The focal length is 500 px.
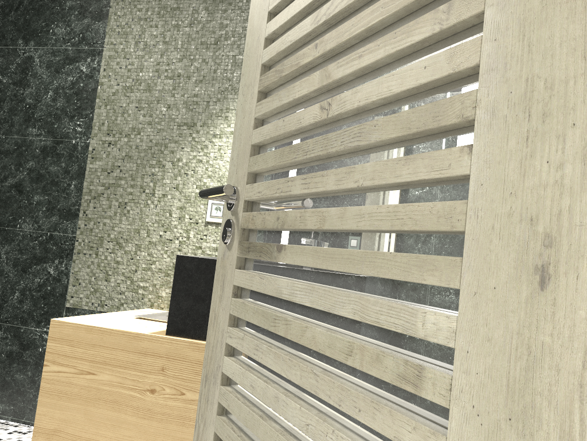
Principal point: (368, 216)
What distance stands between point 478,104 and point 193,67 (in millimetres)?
2601

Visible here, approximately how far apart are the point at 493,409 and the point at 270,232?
2.21 ft

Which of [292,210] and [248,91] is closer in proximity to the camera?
[292,210]

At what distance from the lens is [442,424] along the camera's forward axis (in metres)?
0.58

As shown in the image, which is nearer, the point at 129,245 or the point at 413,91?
the point at 413,91

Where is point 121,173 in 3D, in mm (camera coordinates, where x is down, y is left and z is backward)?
(-247, 1405, -2844)

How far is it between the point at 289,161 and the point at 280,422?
0.49 meters

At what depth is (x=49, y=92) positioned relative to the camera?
301cm

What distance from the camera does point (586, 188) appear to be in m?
0.45

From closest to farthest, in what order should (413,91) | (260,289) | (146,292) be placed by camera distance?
(413,91) < (260,289) < (146,292)

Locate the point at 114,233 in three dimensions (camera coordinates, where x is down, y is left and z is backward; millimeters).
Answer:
(93, 1423, -2809)

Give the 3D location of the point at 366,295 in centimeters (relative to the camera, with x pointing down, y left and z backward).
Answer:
(12, 0, -74)

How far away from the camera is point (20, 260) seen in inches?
115

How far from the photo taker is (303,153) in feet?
3.09

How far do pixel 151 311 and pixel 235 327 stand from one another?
169 centimetres

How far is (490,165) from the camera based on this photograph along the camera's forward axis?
0.55 meters

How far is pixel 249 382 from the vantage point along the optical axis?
100 centimetres

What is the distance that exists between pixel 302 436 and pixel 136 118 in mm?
2530

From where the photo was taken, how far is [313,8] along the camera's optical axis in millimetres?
1035

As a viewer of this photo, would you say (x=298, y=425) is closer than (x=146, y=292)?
Yes

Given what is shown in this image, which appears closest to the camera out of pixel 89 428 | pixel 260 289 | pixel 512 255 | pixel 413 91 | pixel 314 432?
pixel 512 255

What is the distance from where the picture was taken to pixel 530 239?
1.62 ft

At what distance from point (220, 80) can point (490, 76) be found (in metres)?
2.48
